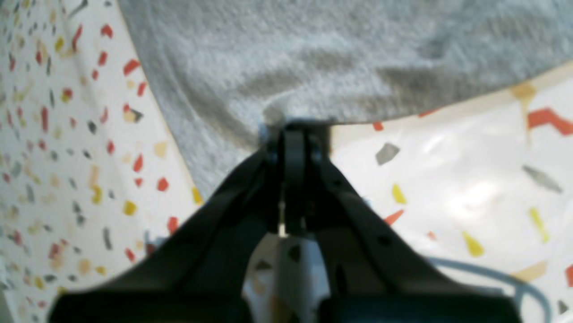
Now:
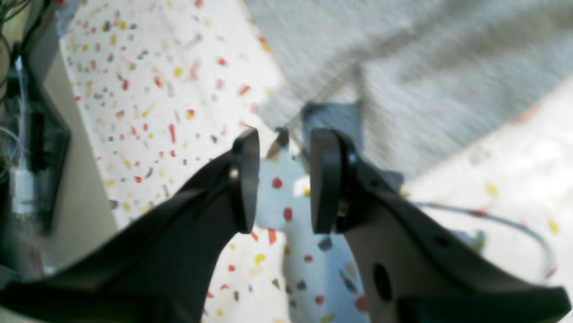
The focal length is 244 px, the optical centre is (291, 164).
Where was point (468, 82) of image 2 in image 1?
out of view
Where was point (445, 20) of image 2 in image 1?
out of view
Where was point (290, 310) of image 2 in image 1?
out of view
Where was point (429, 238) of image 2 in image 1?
on the gripper
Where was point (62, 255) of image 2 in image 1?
out of view
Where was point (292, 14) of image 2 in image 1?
out of view
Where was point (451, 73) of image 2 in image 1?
out of view
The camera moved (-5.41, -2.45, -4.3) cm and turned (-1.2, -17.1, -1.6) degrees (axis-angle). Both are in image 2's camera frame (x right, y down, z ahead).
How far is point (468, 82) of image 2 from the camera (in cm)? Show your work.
Match in image 1: out of view, so can't triangulate
Estimated depth ≈ 12.7 cm
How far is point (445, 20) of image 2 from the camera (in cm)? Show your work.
Match in image 1: out of view, so can't triangulate
Estimated depth ≈ 13.1 cm
